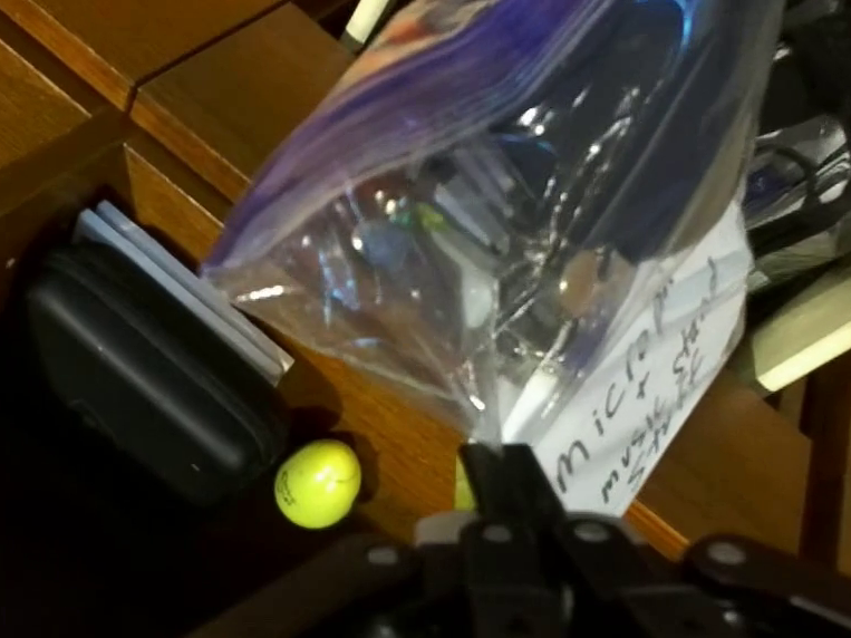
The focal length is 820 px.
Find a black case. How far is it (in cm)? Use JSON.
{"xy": [150, 373], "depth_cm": 31.6}
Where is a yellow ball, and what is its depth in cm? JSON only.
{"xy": [318, 482], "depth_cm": 36.4}
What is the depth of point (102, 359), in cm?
31.8
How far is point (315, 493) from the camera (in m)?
0.366
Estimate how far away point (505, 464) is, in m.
0.155
